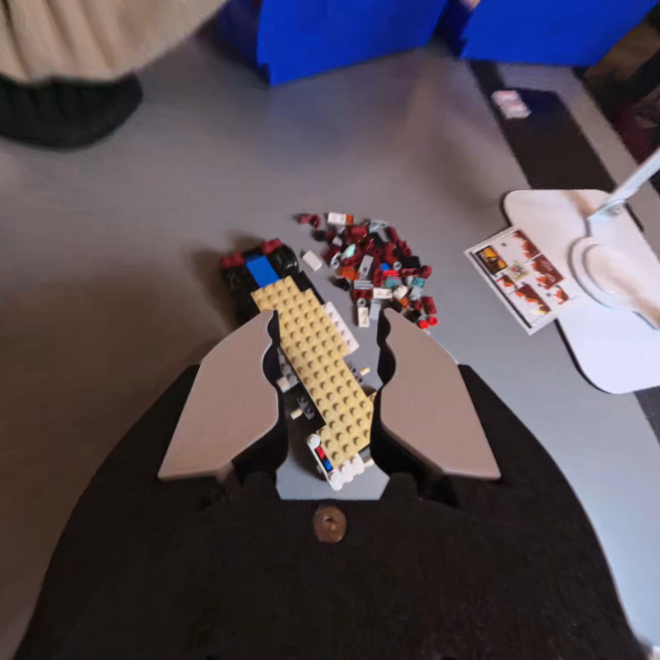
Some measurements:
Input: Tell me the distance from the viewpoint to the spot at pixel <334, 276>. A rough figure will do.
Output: 9in
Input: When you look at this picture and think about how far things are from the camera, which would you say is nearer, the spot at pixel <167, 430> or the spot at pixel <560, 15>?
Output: the spot at pixel <167, 430>
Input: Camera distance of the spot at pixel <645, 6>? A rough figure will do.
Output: 15in
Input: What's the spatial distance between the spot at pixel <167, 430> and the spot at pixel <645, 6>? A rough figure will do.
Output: 29in
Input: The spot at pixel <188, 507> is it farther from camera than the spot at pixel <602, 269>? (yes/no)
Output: no
